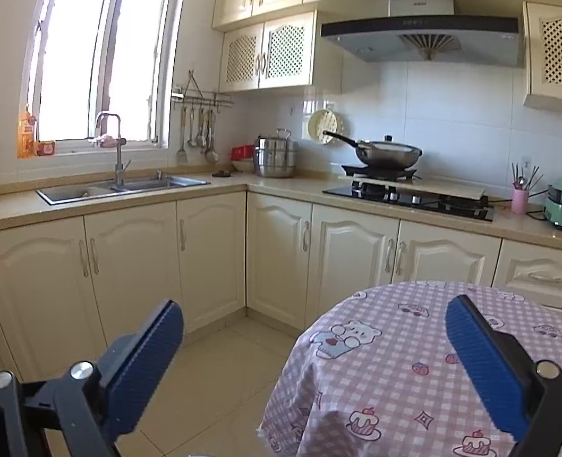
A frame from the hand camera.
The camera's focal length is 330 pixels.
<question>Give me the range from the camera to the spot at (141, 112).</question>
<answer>1.84 m.</answer>
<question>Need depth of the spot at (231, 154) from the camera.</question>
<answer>2.24 m.</answer>
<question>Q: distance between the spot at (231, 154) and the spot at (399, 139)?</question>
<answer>1.15 m.</answer>
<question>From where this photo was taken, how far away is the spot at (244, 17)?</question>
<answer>1.70 m.</answer>
